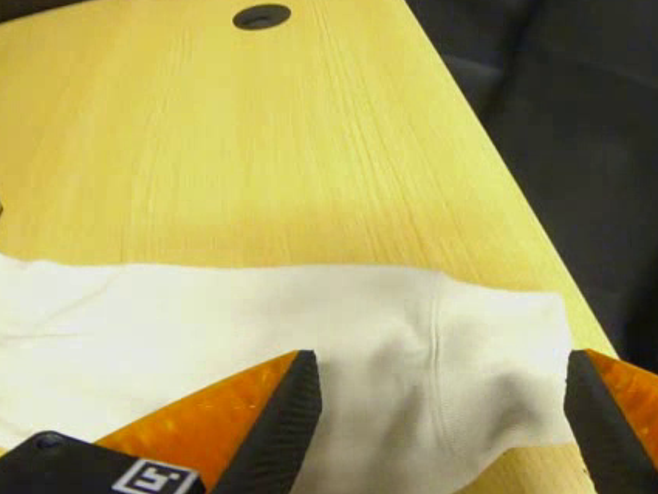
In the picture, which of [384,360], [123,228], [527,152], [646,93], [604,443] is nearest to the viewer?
[604,443]

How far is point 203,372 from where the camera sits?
213 mm

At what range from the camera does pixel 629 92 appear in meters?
0.452

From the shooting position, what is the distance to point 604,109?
0.488 meters

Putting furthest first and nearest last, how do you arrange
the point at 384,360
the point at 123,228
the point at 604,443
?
the point at 123,228
the point at 384,360
the point at 604,443

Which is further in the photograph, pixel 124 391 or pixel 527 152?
pixel 527 152

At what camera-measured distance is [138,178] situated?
11.64 inches

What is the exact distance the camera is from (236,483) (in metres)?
0.093

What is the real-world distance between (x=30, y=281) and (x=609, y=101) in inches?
22.93

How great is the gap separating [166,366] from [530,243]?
194 mm

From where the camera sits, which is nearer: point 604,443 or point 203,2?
point 604,443

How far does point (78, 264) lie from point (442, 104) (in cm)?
26.3

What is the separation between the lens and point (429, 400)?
19.2 cm

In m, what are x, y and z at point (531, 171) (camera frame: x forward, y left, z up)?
(0.627, -0.274, 0.112)

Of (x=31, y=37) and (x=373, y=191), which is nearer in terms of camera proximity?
(x=373, y=191)

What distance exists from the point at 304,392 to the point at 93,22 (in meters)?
0.499

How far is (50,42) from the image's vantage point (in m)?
0.427

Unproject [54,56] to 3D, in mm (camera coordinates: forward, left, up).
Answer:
(407, 285, 189)

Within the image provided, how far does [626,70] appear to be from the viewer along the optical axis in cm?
43.8

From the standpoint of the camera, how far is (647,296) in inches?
22.62

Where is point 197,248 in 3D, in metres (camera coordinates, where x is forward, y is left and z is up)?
(0.261, 0.071, -0.003)

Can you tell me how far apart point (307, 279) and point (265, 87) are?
0.607 feet

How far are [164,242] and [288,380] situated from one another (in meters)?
0.151
